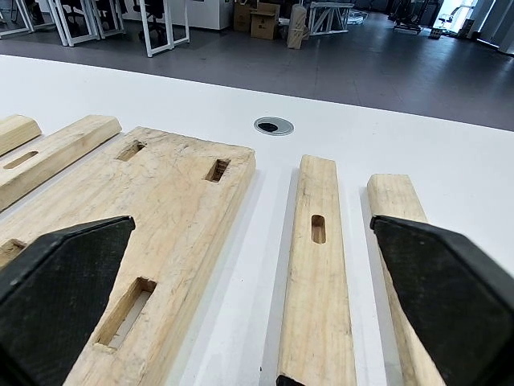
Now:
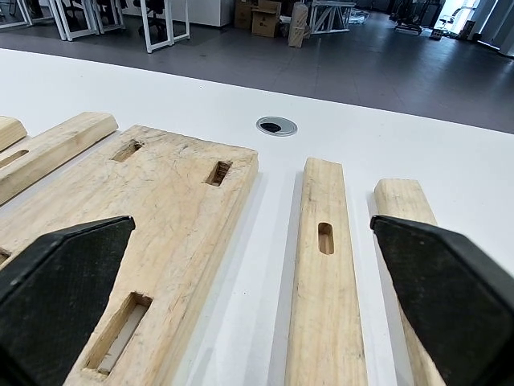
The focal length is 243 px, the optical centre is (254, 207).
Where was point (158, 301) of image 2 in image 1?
[162, 284]
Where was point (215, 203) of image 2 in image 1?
[214, 198]
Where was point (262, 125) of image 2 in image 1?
[259, 125]
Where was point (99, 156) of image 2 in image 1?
[104, 156]
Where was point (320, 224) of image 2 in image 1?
[313, 216]
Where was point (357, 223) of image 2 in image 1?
[350, 216]
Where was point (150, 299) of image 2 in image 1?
[155, 283]
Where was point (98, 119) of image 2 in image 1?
[102, 121]
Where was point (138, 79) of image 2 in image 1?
[140, 83]
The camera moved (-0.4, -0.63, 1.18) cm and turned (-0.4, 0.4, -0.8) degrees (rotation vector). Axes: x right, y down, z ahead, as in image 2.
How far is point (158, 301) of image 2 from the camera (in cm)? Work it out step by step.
Same point in image 1: (162, 284)
Lens distortion: small
With the camera's turn undone = (162, 284) rotated by (0.4, -0.4, 0.8) degrees = (159, 281)
Parallax in y = 281 - 301 = -20 px
Pixels from centre = 281 - 207 = 74 px
Depth = (focal length * move down - pixels from centre * move ahead) / parallax = (243 * (-0.63) - 74 * 1.18) / (-20) = (-153.09 - 87.32) / (-20) = -240.41 / (-20) = 12.0 cm
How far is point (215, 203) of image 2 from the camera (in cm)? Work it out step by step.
Same point in image 1: (214, 198)
Lens distortion: small
With the camera's turn undone = (214, 198) rotated by (0.4, -0.4, 0.8) degrees = (212, 196)
Parallax in y = 196 - 203 = -7 px, too small to triangulate
Estimated depth: about 18.4 cm
